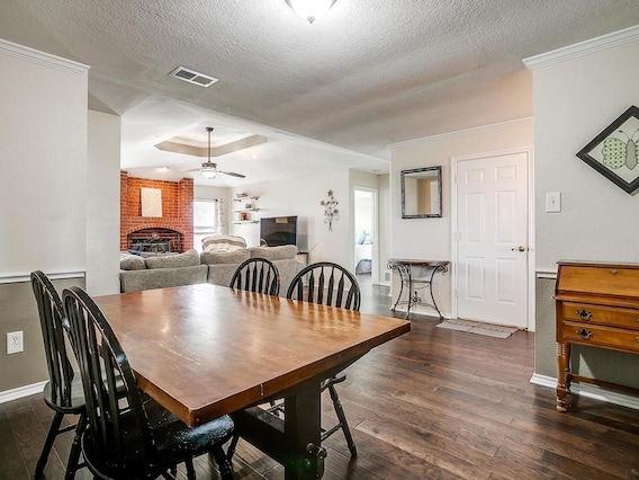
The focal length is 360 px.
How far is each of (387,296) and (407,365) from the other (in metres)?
3.01

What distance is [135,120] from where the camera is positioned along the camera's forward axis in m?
4.22

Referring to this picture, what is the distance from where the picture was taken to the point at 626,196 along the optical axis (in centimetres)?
225

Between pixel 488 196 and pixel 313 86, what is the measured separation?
99.4 inches

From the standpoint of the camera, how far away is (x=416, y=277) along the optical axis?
477cm

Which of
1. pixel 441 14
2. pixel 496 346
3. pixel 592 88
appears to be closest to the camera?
pixel 441 14

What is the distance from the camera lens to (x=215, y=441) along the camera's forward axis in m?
1.14

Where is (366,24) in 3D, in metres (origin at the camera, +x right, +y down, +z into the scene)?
(0.26, -1.23, 2.05)

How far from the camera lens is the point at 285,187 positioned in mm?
8122

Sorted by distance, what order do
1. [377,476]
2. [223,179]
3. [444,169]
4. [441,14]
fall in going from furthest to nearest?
[223,179]
[444,169]
[441,14]
[377,476]

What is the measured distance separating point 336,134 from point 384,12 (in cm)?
241

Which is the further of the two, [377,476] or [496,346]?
[496,346]

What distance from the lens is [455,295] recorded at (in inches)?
176

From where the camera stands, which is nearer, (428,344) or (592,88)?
(592,88)

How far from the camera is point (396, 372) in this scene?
2.77m

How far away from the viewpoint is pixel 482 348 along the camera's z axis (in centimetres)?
334

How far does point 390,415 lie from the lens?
6.97 feet

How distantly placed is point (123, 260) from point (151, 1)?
278 cm

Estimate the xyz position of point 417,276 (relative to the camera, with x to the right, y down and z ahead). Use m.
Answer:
(1.30, 0.48, 4.76)

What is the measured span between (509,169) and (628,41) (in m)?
1.92

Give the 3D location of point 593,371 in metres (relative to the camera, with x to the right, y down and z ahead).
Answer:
(1.77, 0.85, 2.38)

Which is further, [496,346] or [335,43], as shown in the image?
[496,346]

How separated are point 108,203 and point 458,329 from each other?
393 centimetres
